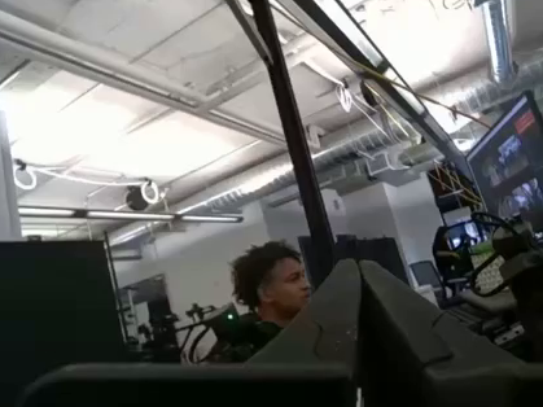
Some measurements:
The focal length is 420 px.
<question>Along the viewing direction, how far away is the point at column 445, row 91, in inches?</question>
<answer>It's 136.7 in away.</answer>
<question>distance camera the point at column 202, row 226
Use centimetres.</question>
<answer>The point at column 202, row 226 sits about 468.1 cm away.</answer>
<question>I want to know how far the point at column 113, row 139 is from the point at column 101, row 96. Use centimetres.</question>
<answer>Approximately 56.8 cm.</answer>
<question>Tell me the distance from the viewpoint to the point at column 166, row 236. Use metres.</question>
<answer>4.737 m from the camera.</answer>
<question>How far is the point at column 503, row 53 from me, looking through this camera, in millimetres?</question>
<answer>Estimated at 2975 mm.</answer>
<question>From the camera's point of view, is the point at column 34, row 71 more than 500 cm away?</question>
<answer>no</answer>
